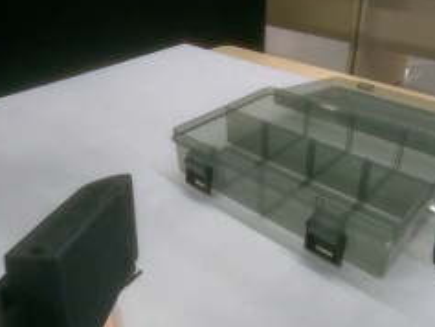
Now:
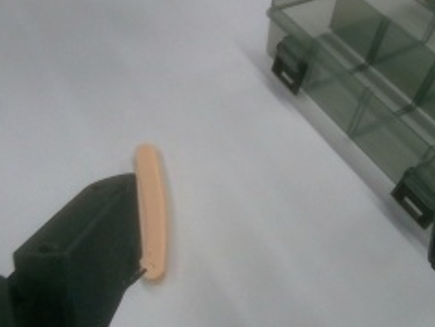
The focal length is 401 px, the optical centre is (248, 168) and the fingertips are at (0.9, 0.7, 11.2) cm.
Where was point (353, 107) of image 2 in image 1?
[255, 189]
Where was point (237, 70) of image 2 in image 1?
[158, 189]
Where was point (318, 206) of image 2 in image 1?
[247, 273]
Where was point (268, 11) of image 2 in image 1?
[173, 137]
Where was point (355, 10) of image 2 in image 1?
[244, 123]
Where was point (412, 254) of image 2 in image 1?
[334, 290]
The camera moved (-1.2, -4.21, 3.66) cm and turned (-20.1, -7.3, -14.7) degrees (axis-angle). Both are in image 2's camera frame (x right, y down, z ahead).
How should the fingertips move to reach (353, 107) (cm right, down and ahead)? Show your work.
In image 1: (255, 189)
Lens distortion: small
Corrected for the turn = (255, 189) rotated by (20.1, 7.3, 14.7) degrees = (321, 54)
Parallax in y = 54 - 107 = -53 px
Pixels from centre = 54 - 168 = -114 px
Depth = (focal length × move down - pixels from centre × move ahead) / parallax = (401 × (-4.21) - (-114) × 3.66) / (-53) = (-1688.21 - (-417.24)) / (-53) = -1270.97 / (-53) = 24.0 cm
Right of the camera = (x - centre x) × depth / focal length = (353 - 248) × 24.0 / 401 = 6.3 cm
Down from the camera = (y - centre y) × depth / focal length = (107 - 168) × 24.0 / 401 = -3.7 cm
Offset = (right, down, depth) - fingertips = (6.3, -3.7, 24.0) - (0.9, 0.7, 11.2) = (5.4, -4.4, 12.8) cm
Between the fingers? no
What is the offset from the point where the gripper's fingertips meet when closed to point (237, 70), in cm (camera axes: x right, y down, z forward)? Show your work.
In image 1: (158, 189)
Lens distortion: small
Corrected for the turn = (158, 189) rotated by (20.1, 7.3, 14.7) degrees = (223, 29)
Parallax in y = 29 - 70 = -41 px
Pixels from centre = 29 - 168 = -139 px
Depth = (focal length × move down - pixels from centre × move ahead) / parallax = (401 × (-4.21) - (-139) × 3.66) / (-41) = (-1688.21 - (-508.74)) / (-41) = -1179.47 / (-41) = 28.8 cm
Right of the camera = (x - centre x) × depth / focal length = (237 - 248) × 28.8 / 401 = -0.8 cm
Down from the camera = (y - centre y) × depth / focal length = (70 - 168) × 28.8 / 401 = -7.0 cm
Offset = (right, down, depth) - fingertips = (-0.8, -7.0, 28.8) - (0.9, 0.7, 11.2) = (-1.7, -7.7, 17.6) cm
Between the fingers? no
